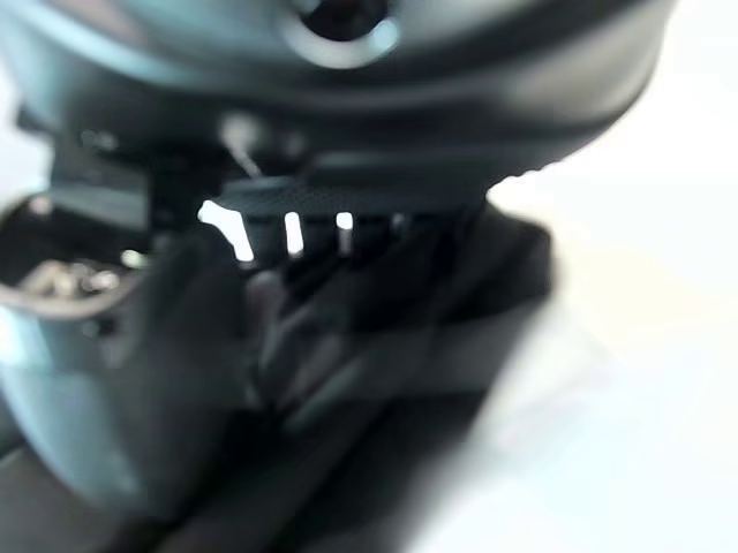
Which of these two is further from the camera: the spot at pixel 529,524, the spot at pixel 469,280?
The spot at pixel 469,280

Of the two, the spot at pixel 541,161 and the spot at pixel 555,232, which one is farther back?
The spot at pixel 555,232

Would you say the spot at pixel 400,462 or the spot at pixel 204,266 is farther from the camera?
The spot at pixel 400,462

Work out how far the spot at pixel 34,502 is from the camera's viewpoint.
3.0 inches

Q: distance between the spot at pixel 529,524 and the spot at pixel 34,502?
4.3 inches

